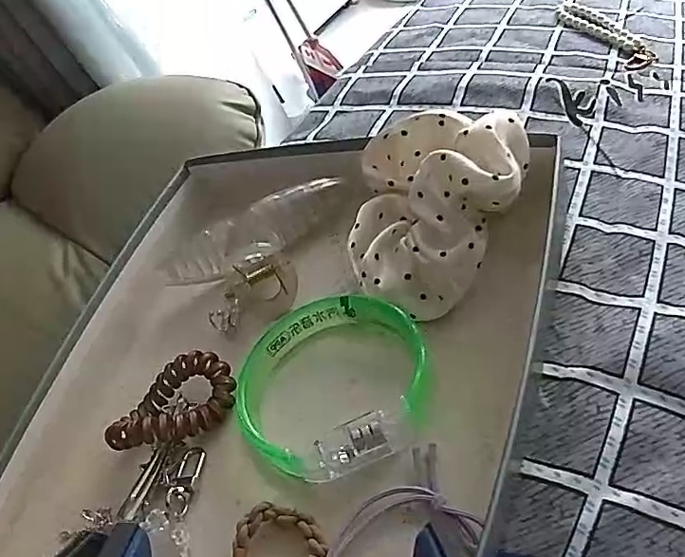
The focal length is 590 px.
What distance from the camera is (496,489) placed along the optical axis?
0.481 feet

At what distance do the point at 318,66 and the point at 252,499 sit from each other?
1271mm

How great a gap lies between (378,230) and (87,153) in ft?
1.636

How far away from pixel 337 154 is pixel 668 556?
0.227m

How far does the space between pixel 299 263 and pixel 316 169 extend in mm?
52

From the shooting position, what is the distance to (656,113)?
278 mm

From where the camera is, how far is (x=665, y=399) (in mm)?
180

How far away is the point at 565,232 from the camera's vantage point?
0.801ft

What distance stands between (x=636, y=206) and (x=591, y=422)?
0.112m

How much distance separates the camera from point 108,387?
269 millimetres

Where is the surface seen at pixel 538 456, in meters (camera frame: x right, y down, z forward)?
(0.068, 0.058, 0.184)

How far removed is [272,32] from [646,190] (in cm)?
137.1

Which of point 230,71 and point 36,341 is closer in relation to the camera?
point 36,341

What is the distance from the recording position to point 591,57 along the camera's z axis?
333 mm

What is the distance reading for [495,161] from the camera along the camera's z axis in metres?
0.209

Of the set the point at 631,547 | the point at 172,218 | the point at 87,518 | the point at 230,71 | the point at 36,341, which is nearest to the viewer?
the point at 631,547

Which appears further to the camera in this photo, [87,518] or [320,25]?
[320,25]

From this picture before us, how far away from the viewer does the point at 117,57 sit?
867 mm

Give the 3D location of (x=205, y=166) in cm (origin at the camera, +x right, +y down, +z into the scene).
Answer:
(-7.7, -6.6, 32.7)

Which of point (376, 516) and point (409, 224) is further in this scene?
point (409, 224)

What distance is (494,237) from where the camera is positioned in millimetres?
233

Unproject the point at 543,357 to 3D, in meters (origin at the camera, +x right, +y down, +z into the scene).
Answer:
(0.072, 0.026, 0.200)

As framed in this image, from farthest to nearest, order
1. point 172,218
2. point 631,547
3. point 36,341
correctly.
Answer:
point 36,341 > point 172,218 > point 631,547
